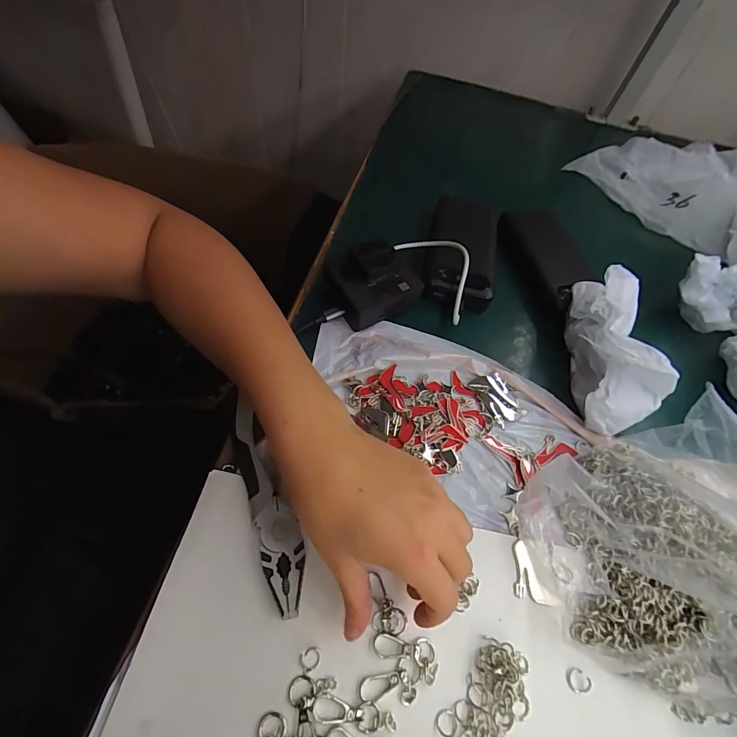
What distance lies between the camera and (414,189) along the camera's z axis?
0.901 metres

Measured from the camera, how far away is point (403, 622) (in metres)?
0.240

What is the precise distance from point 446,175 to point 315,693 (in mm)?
903

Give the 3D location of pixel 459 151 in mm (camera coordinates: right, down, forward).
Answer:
(184, -438, 779)

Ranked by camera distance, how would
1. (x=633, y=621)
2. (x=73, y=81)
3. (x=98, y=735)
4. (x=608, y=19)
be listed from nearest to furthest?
(x=98, y=735)
(x=633, y=621)
(x=608, y=19)
(x=73, y=81)

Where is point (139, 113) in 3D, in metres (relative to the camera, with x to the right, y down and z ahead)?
(-0.513, -0.569, 0.856)

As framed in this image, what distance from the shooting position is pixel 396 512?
0.196 meters

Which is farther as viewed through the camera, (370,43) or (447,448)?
(370,43)

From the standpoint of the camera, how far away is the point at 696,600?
252 millimetres

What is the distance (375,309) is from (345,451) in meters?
0.177

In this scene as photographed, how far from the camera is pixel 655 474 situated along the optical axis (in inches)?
11.62

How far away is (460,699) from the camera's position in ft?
0.748

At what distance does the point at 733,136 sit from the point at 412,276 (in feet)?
2.568

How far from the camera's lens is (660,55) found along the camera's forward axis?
58.4 cm

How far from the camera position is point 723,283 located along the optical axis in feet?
1.272

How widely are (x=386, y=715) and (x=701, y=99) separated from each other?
3.155 feet

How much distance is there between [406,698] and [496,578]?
9.4 centimetres

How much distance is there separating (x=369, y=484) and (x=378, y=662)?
12.5 centimetres

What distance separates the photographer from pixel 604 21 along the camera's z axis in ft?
2.301

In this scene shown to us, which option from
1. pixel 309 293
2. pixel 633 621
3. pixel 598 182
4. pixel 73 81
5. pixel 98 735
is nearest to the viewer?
pixel 98 735

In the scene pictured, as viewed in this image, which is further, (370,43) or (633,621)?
(370,43)

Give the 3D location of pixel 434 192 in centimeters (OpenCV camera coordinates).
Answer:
(15.6, -41.4, 90.6)

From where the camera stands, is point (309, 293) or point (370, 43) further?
point (370, 43)
